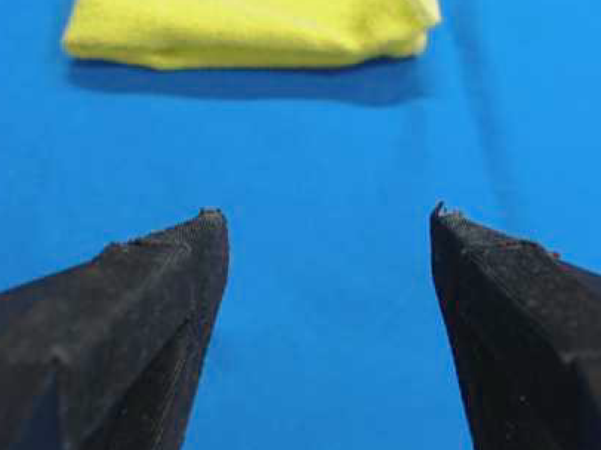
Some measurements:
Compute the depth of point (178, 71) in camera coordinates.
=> 395 millimeters
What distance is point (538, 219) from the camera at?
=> 357 millimeters
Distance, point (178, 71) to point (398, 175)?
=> 104 millimeters
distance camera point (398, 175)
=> 369 millimeters
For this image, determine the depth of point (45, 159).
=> 372 millimeters
